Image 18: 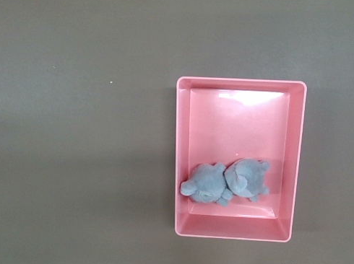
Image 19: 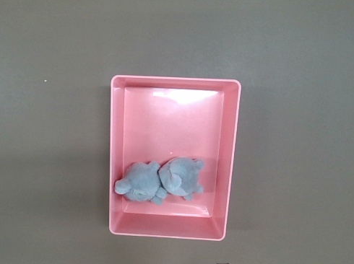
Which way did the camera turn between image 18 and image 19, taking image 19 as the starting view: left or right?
Left
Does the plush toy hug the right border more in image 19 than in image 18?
No
